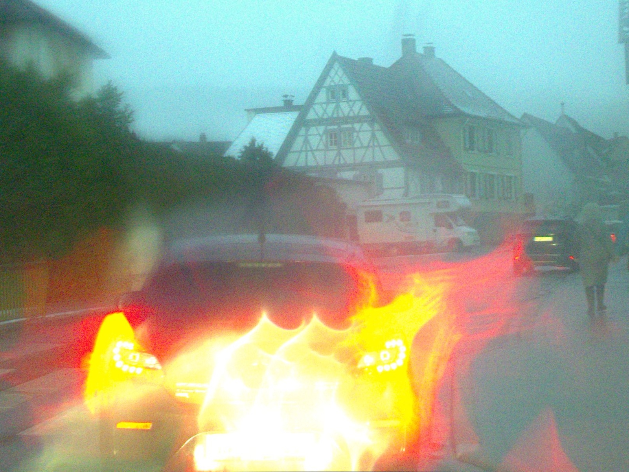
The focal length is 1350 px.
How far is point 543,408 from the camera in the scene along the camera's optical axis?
11.0 metres

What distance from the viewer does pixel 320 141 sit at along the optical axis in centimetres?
7494

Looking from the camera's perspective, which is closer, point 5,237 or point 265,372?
point 265,372

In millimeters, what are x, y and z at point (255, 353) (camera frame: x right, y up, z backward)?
(-274, -543, -6278)

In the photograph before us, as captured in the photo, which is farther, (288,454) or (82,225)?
(82,225)

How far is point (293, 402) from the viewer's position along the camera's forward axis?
6.25 m

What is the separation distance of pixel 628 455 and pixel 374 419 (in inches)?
115

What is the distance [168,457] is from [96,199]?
20.4 m

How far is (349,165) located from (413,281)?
223 feet

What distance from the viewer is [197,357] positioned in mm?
6287

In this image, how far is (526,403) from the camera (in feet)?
37.2

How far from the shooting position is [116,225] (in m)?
26.9

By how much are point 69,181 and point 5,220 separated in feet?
4.87

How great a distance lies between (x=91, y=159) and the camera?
2627 centimetres

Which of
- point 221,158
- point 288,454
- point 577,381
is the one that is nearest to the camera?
point 288,454

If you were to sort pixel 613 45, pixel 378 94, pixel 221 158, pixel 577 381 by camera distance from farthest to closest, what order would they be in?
pixel 378 94 → pixel 221 158 → pixel 577 381 → pixel 613 45

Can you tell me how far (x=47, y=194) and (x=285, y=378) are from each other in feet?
65.2

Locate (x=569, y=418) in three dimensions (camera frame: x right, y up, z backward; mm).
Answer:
(1937, -1378, -10202)

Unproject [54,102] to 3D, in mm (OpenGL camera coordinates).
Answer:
(-5125, 2613, -26611)

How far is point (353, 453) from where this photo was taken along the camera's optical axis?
6241 millimetres

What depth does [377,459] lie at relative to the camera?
6254 mm

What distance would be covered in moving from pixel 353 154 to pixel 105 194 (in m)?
47.9

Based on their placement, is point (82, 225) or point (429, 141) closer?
point (82, 225)
